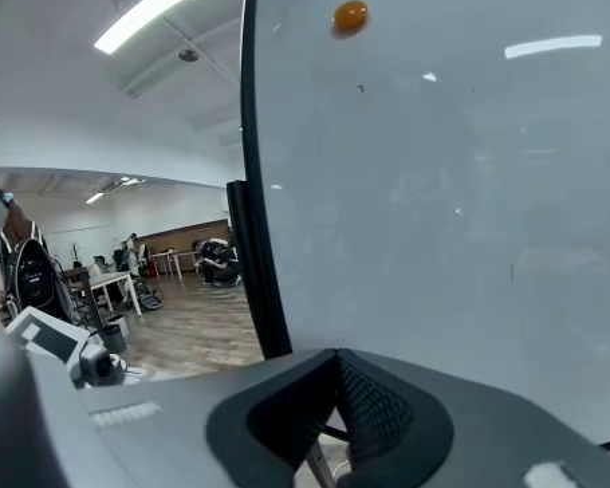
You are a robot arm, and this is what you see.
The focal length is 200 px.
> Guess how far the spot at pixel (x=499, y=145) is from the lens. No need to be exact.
approximately 9 cm
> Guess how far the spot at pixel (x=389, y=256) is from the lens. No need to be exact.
approximately 15 cm
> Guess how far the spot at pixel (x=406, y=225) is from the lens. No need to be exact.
approximately 14 cm
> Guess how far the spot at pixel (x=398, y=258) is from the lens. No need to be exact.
approximately 14 cm
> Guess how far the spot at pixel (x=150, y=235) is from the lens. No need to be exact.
approximately 571 cm
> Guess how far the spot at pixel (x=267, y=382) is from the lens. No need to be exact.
approximately 7 cm
